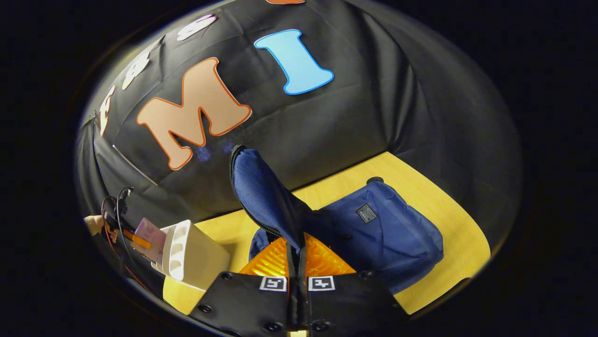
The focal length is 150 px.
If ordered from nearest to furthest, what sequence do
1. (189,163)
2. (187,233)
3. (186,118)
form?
1. (187,233)
2. (186,118)
3. (189,163)

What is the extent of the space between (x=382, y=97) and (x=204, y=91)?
58.7cm

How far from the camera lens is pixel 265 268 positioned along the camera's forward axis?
7.8cm

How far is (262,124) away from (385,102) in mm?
441

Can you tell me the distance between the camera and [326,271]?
0.076 metres

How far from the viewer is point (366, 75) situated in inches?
14.01

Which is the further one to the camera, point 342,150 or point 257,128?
point 342,150

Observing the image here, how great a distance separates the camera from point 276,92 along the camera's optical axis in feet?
1.198

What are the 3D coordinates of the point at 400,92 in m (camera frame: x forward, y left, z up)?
(0.389, -0.384, 0.344)

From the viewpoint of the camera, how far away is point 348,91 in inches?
15.23

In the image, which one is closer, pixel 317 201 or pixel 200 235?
pixel 200 235

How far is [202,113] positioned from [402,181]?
0.659 m

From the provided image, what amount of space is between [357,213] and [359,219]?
18mm

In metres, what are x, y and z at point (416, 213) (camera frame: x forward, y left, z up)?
(0.209, -0.226, -0.089)

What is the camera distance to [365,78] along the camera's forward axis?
363 millimetres

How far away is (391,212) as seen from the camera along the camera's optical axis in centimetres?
24.9

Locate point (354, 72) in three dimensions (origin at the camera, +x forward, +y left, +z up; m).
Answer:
(0.349, -0.178, 0.360)

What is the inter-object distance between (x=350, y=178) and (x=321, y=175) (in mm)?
112

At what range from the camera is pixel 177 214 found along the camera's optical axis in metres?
0.547

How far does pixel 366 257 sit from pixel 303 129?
41.5 cm

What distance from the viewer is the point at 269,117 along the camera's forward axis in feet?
1.333

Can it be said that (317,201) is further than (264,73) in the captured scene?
Yes

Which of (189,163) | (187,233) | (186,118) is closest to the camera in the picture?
(187,233)
